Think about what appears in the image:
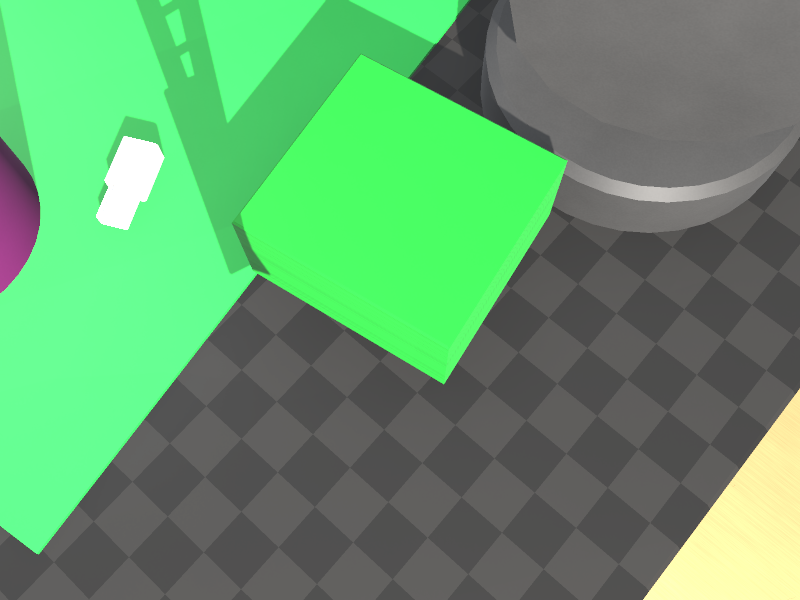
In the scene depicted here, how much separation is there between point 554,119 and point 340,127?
8.3 centimetres

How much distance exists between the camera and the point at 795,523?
3.155ft

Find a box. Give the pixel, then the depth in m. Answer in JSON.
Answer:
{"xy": [400, 214], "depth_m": 0.306}

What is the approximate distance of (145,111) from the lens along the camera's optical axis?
376mm

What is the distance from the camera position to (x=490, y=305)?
333mm

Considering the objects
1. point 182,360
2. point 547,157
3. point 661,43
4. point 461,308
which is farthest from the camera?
point 182,360

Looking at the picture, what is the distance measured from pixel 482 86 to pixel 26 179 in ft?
0.629

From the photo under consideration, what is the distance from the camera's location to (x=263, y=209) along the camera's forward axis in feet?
1.007

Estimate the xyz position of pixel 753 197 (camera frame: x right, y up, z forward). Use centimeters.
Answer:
(14.7, 4.3, 36.0)

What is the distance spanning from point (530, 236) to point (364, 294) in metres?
0.077

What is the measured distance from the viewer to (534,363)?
33.6 centimetres

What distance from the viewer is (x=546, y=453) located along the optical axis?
0.323m

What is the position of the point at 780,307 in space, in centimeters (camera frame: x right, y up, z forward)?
(15.1, -0.3, 34.3)

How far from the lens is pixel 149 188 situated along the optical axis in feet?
1.177

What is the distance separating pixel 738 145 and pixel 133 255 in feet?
0.793

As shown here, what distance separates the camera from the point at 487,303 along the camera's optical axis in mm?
320

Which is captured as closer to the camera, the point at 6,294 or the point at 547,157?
the point at 547,157

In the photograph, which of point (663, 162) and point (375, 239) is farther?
point (663, 162)
